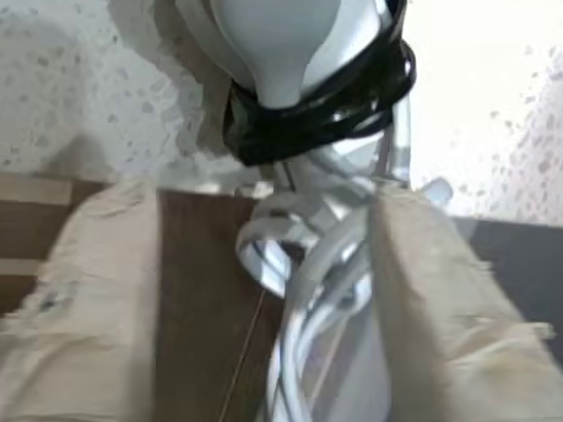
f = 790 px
What is the distance between the camera and the spot at x=433, y=169?
(a) 45.4 cm (b) 29.2 cm
Answer: (b)
Please determine whether the spot at x=270, y=97 is closer to the camera than the spot at x=196, y=190.
(a) No (b) Yes
Answer: (b)
Distance of the spot at x=292, y=119 from camera < 10 cm?
(a) No (b) Yes
Answer: (a)
Checking: how far is the spot at x=433, y=169 from the spot at x=292, y=119?
(a) 10.3 cm (b) 4.9 cm (c) 21.7 cm
Answer: (a)
What's the spatial distance between the spot at x=270, y=97 and the spot at x=25, y=48?
(a) 6.6 cm (b) 21.1 cm (c) 11.8 cm (d) 3.7 cm
Answer: (a)
